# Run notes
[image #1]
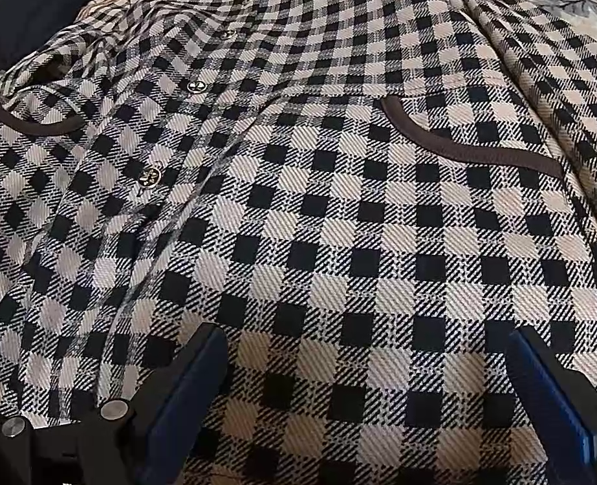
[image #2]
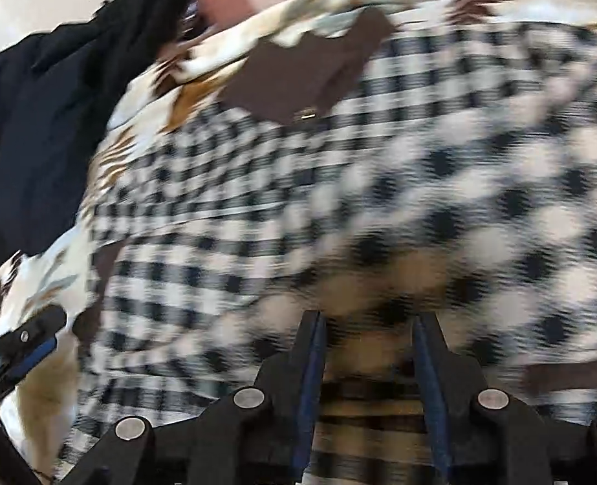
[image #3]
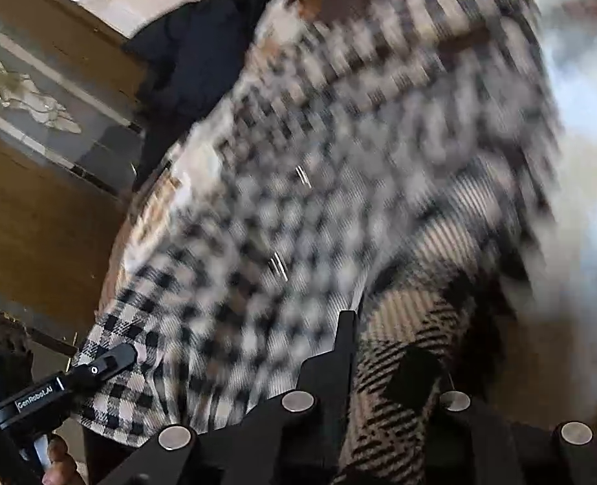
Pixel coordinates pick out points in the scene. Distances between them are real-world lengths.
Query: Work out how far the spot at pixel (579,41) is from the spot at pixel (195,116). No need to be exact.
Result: Roughly 0.71 m.
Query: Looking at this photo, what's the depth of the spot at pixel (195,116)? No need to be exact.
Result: Roughly 0.77 m.
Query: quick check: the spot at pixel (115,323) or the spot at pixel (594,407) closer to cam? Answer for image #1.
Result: The spot at pixel (594,407).
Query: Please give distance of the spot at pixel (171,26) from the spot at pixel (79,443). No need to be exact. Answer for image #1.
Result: Roughly 0.34 m.
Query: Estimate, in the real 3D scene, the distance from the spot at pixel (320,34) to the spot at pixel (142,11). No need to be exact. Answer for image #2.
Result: Roughly 0.27 m.
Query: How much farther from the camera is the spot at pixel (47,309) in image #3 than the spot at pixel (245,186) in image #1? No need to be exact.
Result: 0.83 m.
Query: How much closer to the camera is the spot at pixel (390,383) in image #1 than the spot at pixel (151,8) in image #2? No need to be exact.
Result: 0.30 m.
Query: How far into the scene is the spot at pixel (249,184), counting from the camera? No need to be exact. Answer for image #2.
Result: Roughly 0.29 m.
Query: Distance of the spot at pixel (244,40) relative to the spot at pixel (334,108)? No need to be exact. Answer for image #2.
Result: Roughly 0.19 m.
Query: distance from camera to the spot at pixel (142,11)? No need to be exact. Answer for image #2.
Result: Roughly 0.44 m.
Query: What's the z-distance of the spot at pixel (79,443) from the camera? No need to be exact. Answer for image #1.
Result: Roughly 0.07 m.
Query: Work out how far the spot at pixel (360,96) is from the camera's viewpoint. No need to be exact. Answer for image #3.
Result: Roughly 0.35 m.
